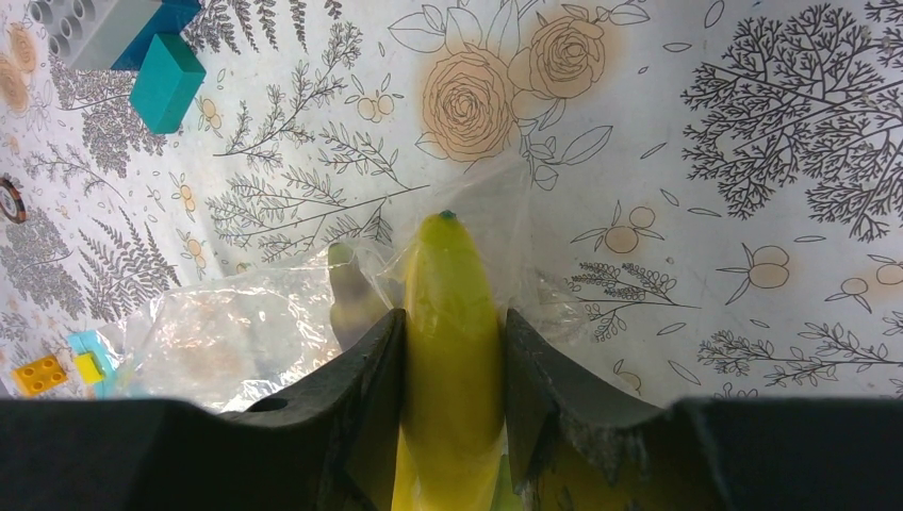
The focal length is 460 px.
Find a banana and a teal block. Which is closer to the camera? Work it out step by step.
Banana: at (453, 417), depth: about 12.7 cm
Teal block: at (170, 75), depth: about 23.1 cm
Comparison: 12.7 < 23.1
Answer: banana
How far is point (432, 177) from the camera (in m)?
0.20
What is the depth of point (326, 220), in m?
0.23
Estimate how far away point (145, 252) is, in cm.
32.3
